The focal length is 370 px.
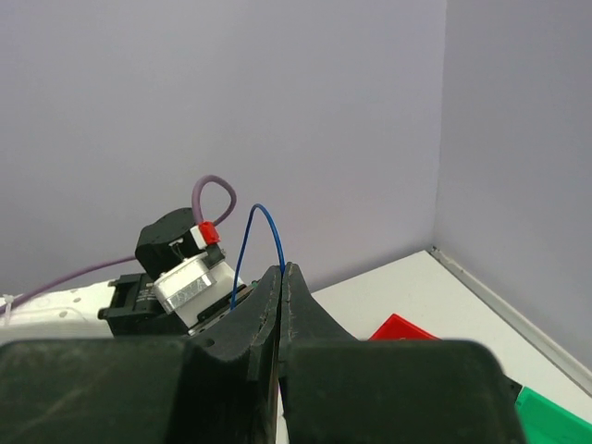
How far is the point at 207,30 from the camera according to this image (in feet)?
1.84

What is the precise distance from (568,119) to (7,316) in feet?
2.52

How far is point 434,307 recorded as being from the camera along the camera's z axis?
2.676 feet

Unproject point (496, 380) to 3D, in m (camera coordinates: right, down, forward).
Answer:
(0.017, 0.014, 0.032)

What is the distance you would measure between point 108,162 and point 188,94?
6.85 inches

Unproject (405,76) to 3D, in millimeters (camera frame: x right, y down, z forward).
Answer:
(212, -292, 716)

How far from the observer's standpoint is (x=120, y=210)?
0.65 metres

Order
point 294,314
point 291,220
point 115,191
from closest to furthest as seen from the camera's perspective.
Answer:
1. point 294,314
2. point 115,191
3. point 291,220

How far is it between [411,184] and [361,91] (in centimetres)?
27.0

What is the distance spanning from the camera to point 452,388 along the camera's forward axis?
0.03m

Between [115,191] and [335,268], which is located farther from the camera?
[335,268]

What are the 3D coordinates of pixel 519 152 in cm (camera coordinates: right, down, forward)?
(39.2, -12.8, 64.1)

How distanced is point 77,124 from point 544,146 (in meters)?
0.75

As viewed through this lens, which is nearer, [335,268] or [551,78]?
[551,78]

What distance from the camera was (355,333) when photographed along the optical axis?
0.79 meters

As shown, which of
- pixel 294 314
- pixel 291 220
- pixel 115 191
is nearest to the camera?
pixel 294 314

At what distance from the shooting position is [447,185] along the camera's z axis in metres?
0.86

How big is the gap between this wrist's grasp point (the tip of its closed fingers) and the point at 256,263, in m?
0.68

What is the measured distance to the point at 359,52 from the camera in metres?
0.66

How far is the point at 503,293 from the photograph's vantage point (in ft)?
2.63

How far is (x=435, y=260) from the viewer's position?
36.83 inches

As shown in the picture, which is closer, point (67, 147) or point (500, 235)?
point (67, 147)

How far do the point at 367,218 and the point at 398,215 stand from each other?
0.284 feet

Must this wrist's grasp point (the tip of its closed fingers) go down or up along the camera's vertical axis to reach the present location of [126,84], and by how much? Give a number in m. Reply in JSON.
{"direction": "up", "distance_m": 0.235}

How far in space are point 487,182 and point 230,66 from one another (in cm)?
54.2

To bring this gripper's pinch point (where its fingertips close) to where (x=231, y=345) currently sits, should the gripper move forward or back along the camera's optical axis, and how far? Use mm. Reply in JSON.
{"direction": "back", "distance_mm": 78}

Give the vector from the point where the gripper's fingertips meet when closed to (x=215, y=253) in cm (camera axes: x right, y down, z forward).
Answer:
(-6.0, 0.4, 14.0)
